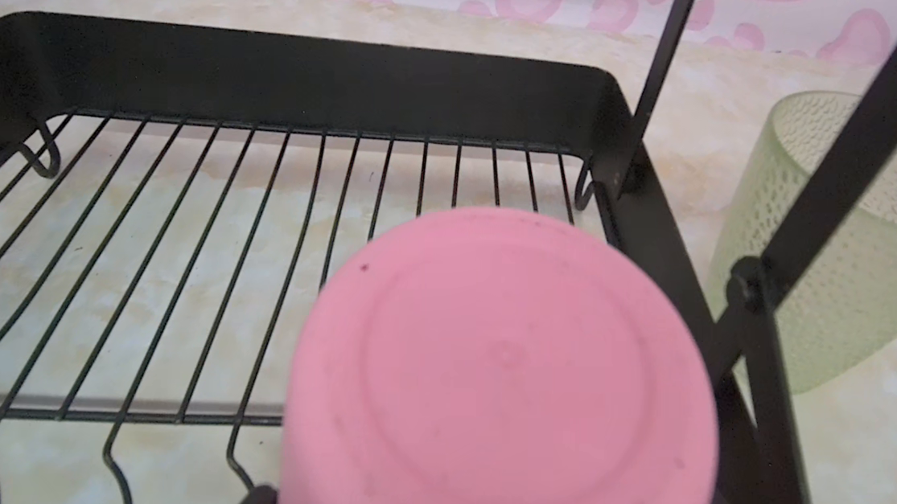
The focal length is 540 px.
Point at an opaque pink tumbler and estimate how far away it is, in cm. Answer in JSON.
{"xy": [495, 492], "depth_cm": 5.9}
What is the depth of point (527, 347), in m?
0.070
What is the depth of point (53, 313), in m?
0.216
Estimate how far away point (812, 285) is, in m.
0.178
